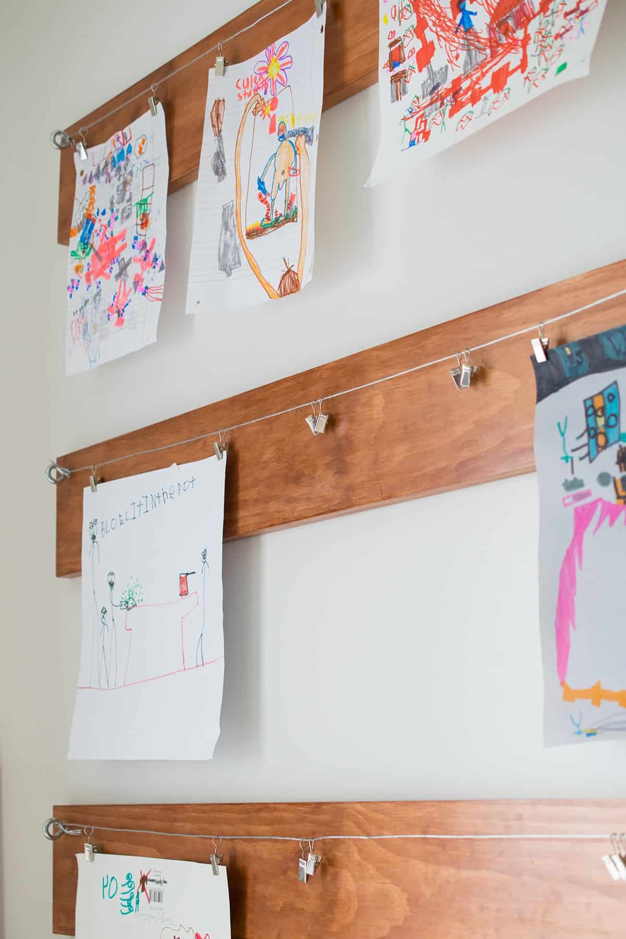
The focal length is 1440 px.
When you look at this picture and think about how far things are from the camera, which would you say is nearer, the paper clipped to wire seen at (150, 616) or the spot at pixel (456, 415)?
the spot at pixel (456, 415)
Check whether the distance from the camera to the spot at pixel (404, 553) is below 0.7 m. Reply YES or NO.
NO
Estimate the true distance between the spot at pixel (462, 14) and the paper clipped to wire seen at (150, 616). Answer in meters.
around 0.6 m
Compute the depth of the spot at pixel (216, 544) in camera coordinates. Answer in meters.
around 1.3 m
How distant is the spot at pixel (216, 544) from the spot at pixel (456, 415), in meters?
around 0.3 m
